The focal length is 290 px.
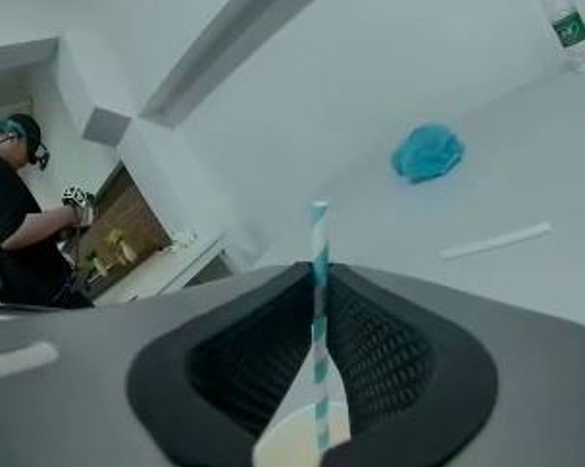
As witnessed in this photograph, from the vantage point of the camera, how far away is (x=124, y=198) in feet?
7.697

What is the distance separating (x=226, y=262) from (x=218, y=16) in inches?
48.77

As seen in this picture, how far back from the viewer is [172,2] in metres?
0.880

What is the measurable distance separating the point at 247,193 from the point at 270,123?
432 millimetres

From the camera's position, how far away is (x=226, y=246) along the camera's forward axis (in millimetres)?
1396

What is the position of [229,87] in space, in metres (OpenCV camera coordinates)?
(-0.289, -0.617, 1.149)

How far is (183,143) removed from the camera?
1.526 metres

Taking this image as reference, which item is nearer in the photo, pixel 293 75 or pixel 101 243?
pixel 293 75

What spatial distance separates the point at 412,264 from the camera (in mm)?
376

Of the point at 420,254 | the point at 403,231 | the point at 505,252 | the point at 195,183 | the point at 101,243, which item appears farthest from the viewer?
the point at 101,243

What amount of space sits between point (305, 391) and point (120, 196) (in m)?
2.566

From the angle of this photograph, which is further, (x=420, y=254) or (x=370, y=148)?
(x=370, y=148)

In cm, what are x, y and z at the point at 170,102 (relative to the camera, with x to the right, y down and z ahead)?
(-67.2, -65.2, 139.4)

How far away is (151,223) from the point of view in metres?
2.313

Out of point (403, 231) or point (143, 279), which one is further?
point (143, 279)

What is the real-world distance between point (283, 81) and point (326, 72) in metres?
0.188

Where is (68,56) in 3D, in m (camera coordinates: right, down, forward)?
(-1.260, -0.832, 1.183)

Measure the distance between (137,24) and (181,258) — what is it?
1.115 m

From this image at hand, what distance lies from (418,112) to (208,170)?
1121mm

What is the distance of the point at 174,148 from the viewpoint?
1.509 m

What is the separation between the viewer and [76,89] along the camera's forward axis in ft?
4.214

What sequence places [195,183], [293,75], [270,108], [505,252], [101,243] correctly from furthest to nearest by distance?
[101,243]
[195,183]
[270,108]
[293,75]
[505,252]

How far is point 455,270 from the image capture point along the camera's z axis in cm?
31.3
